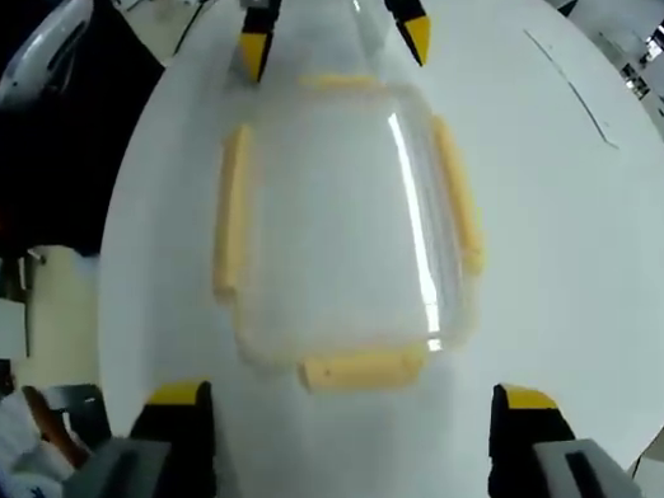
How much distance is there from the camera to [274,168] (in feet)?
0.578

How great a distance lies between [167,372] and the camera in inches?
5.51

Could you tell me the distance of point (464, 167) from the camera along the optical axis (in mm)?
176

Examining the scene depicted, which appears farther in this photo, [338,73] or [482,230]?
[338,73]

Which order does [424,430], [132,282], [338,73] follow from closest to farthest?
[424,430]
[132,282]
[338,73]

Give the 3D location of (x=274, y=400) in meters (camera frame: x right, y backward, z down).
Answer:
(-0.035, -0.135, 0.087)

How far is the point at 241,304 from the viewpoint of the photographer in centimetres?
15.1

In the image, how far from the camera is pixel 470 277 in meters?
0.150

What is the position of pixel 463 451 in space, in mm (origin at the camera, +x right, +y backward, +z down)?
(84, -120, 129)

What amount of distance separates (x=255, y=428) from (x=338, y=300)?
0.096 metres

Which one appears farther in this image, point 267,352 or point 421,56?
point 421,56

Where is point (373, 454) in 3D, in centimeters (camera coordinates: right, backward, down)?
(2.3, -12.4, 12.2)

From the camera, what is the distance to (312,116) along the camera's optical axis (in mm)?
189

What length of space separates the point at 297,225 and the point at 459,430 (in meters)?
0.166

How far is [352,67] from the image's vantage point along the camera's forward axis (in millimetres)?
210

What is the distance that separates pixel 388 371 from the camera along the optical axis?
13.8cm

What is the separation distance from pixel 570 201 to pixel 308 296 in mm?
241

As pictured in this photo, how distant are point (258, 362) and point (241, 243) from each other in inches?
2.86

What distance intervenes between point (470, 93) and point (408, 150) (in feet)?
0.375

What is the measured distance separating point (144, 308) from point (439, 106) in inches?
11.04

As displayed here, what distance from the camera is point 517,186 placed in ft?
0.563

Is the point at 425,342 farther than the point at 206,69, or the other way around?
the point at 206,69

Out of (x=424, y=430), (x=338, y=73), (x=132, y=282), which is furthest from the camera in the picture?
(x=338, y=73)
